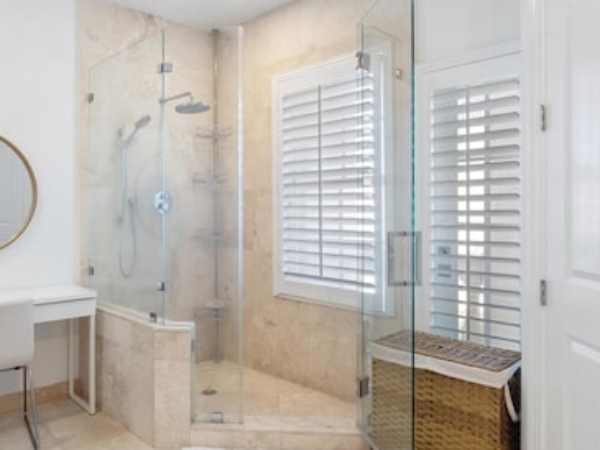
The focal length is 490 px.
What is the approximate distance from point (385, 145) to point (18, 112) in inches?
89.8

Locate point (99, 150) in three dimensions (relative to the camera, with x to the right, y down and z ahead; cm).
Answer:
(-139, -52, 323)

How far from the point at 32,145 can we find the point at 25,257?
2.40 feet

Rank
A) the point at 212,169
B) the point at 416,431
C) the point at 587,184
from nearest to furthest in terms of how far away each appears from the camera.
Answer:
the point at 587,184, the point at 416,431, the point at 212,169

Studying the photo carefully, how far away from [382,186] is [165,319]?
4.51 ft

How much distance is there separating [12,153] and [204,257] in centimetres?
142

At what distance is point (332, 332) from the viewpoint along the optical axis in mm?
3270

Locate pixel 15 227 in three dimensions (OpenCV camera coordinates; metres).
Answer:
(-1.82, 0.02, 2.93)

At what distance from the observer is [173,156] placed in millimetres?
2803

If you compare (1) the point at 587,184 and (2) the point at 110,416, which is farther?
(2) the point at 110,416

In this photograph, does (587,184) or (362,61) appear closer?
(587,184)

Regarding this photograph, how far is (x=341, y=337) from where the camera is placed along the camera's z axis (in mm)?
3235

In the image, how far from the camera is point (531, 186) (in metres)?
2.00

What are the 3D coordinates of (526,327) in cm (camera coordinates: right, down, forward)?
(85, 39, 205)

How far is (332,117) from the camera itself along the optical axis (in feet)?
10.4

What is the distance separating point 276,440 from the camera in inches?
104

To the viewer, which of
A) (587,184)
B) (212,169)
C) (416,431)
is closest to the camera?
(587,184)

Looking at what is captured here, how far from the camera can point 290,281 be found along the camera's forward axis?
11.4ft

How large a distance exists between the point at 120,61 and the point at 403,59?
1796 mm

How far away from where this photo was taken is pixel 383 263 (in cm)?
266

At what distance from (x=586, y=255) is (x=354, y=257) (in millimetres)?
1425

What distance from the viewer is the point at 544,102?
1947 mm
